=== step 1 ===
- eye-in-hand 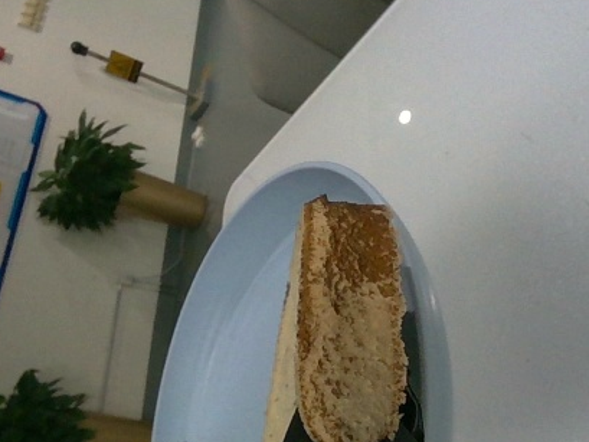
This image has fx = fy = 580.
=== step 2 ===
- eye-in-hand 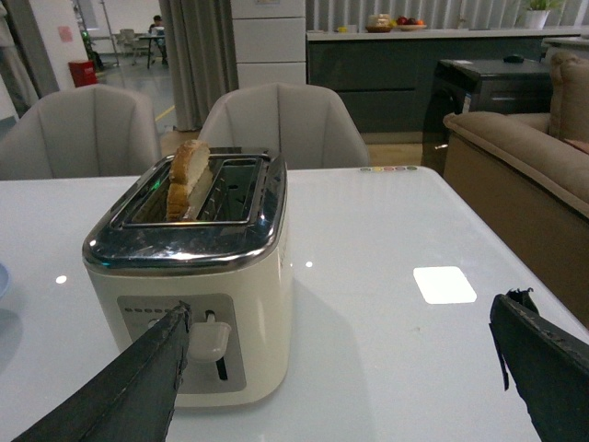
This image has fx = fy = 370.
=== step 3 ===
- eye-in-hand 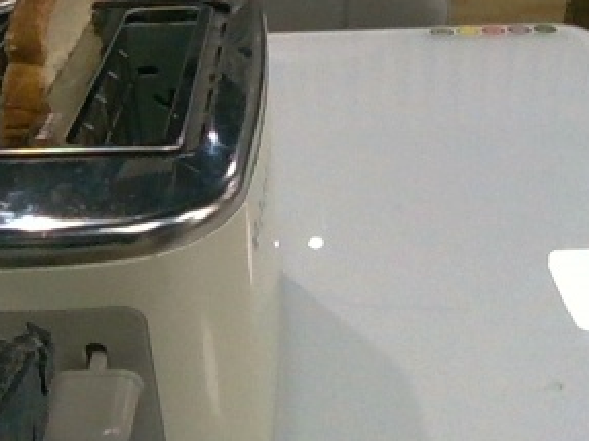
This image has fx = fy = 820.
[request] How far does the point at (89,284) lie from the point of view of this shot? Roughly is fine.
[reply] 253 millimeters.
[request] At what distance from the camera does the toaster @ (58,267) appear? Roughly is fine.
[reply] 249 millimeters.
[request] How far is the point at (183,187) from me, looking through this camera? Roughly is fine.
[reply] 266 millimeters.
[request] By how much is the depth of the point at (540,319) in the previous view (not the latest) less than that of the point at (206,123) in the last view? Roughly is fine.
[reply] 219 millimeters.
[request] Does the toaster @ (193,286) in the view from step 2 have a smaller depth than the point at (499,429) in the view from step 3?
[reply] Yes.
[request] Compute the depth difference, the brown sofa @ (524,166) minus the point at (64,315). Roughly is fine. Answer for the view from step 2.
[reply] 736 millimeters.
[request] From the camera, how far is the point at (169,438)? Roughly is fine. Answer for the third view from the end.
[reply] 280 millimeters.
